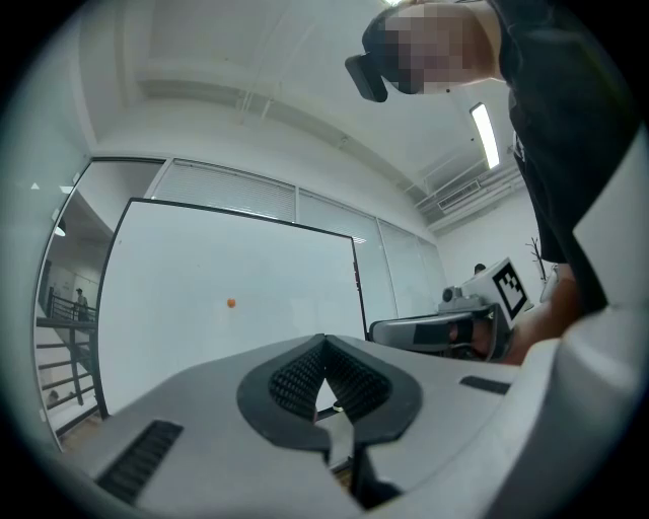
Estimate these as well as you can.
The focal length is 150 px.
Estimate how far from the lens the whiteboard at (202, 334) is.

Roughly 16.6 inches from the viewpoint.

Tell me whether the spot at (358, 195) is closer to the camera than the spot at (262, 147). Yes or no?

no

What's the distance from my viewpoint to the small orange magnet?

Depth: 20.2 inches.

If you measured straight from the spot at (225, 320) to the spot at (287, 277) with a ruler, what would you get?

I get 12.0 inches.

